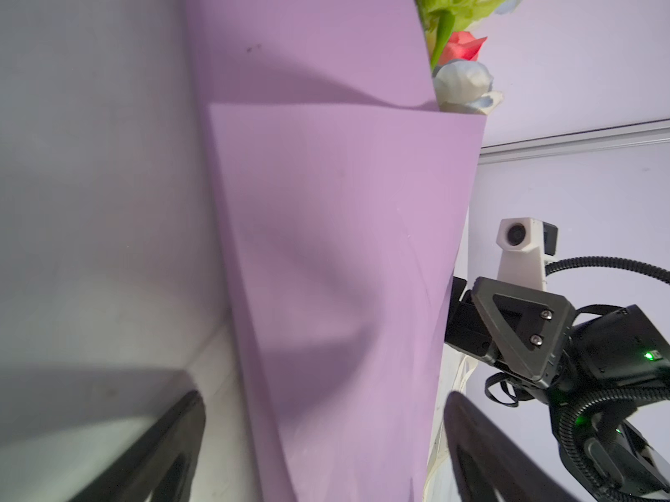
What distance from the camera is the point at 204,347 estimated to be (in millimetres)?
98

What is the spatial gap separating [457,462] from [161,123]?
13.1 centimetres

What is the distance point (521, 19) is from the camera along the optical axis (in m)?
0.25

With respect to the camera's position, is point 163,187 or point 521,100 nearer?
point 163,187

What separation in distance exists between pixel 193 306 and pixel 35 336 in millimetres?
38

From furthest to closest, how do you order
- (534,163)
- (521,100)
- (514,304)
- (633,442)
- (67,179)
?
(534,163) > (521,100) > (633,442) > (514,304) > (67,179)

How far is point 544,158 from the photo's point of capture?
605 mm

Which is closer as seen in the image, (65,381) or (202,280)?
(65,381)

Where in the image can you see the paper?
(345, 218)

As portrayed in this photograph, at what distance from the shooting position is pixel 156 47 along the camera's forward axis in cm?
7.6

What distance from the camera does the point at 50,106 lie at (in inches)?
2.39

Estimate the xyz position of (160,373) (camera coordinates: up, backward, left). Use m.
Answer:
(-0.035, -0.086, 0.054)

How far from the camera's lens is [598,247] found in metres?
0.57

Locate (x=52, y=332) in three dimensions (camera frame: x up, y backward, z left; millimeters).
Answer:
(-18, -65, 66)

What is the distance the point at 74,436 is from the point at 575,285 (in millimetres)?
767

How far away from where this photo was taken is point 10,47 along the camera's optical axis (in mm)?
55

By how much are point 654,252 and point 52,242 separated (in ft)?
2.62

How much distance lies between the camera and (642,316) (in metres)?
0.25
